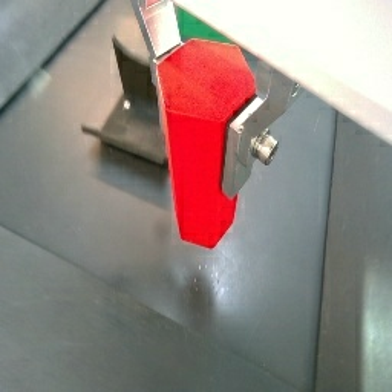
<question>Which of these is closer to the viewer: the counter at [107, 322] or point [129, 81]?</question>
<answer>The counter at [107, 322]</answer>
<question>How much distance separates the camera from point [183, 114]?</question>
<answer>11cm</answer>
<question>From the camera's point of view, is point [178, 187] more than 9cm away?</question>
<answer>Yep</answer>
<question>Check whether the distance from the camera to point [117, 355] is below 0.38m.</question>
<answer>Yep</answer>
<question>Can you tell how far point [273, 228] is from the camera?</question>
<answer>29cm</answer>
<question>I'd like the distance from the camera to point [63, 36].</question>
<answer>46cm</answer>
